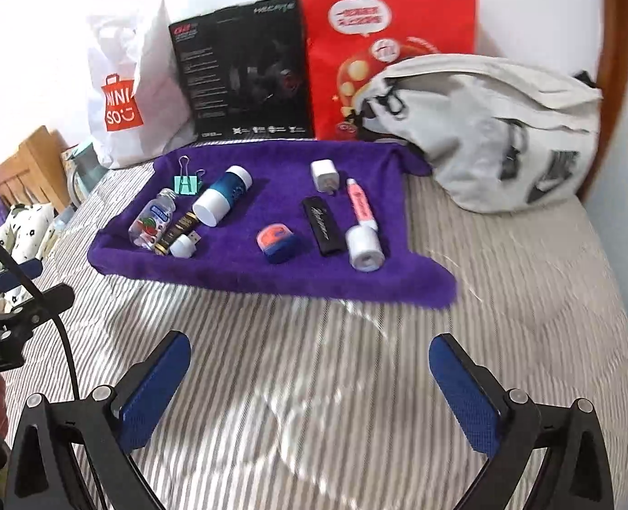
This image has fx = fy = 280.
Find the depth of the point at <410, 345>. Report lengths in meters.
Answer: That's 0.211 meters.
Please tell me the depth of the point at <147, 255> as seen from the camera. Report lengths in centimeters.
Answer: Its depth is about 24.8 centimeters.
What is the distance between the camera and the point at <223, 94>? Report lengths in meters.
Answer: I'd estimate 0.376 meters.
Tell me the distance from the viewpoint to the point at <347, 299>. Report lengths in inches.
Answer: Somewhere near 9.4 inches.
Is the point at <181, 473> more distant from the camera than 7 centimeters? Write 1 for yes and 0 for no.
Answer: 1
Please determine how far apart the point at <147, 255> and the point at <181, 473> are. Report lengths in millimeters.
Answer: ~207 millimeters
